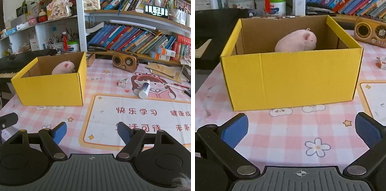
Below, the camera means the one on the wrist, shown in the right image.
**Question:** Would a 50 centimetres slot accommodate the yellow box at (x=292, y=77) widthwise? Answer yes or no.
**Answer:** Yes

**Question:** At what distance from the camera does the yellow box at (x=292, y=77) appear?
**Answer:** 31.5 centimetres

